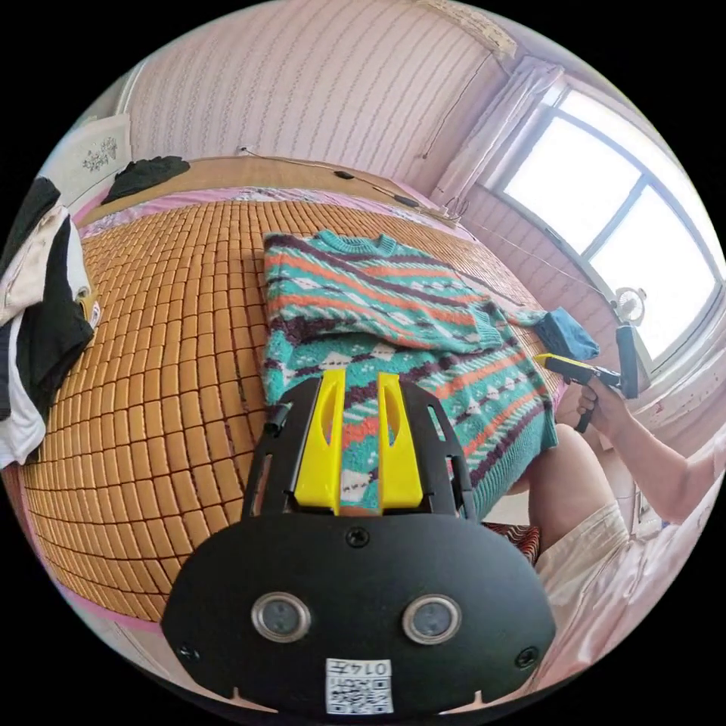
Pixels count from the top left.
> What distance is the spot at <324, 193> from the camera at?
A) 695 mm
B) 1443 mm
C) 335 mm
A
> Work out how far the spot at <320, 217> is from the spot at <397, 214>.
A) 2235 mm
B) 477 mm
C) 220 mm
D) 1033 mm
B
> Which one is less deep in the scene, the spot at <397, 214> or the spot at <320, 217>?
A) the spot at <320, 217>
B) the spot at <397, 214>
A
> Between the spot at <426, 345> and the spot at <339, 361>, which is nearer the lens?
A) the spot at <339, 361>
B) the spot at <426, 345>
A
